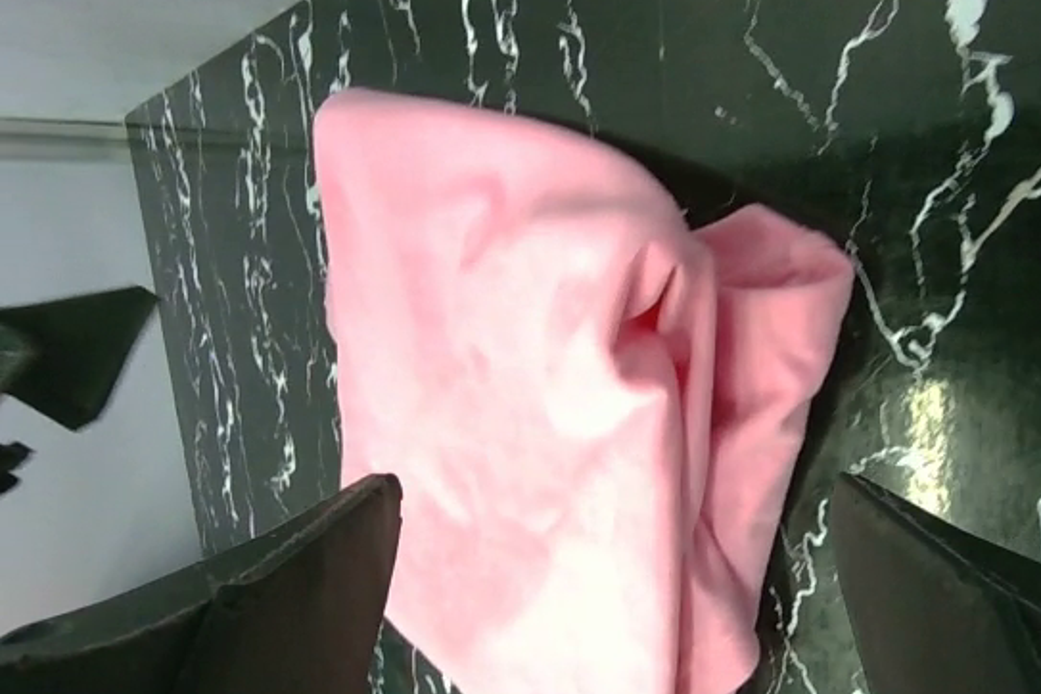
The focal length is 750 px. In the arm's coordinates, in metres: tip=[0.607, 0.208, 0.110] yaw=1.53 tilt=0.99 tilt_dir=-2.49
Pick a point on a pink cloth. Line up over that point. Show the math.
Pink cloth: at (581, 376)
Where the gripper would land: (844, 418)
Error right in the image: about -0.055 m
Error up in the image: about 0.013 m
Image right, in the arm's axes = (cos(yaw), sin(yaw)) = (cos(1.53), sin(1.53)) = (0.041, 0.999)
Image up, in the arm's axes = (-sin(yaw), cos(yaw)) = (-0.999, 0.041)
Move = error right * image right + error up * image up = -0.055 * (0.041, 0.999) + 0.013 * (-0.999, 0.041) = (-0.015, -0.054) m
Target = tip + move = (0.607, 0.208) + (-0.015, -0.054) = (0.592, 0.154) m
Distance to move = sqrt((-0.015)^2 + (-0.054)^2) = 0.056 m
Lined up to begin with (within 0.02 m)? 0.056 >= 0.02, so no
